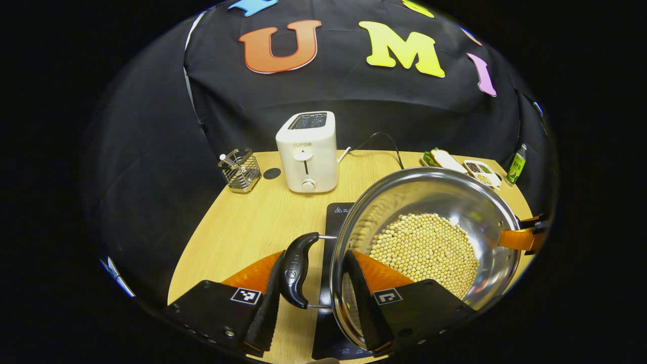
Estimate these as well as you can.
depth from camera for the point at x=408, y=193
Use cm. ~19.2 cm
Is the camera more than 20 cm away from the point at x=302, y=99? yes
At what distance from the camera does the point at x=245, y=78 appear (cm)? ~41.4 cm
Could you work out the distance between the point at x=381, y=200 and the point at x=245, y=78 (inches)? ~24.6 in
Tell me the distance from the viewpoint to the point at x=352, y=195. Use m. ~0.357 m
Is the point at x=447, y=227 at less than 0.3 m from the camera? yes
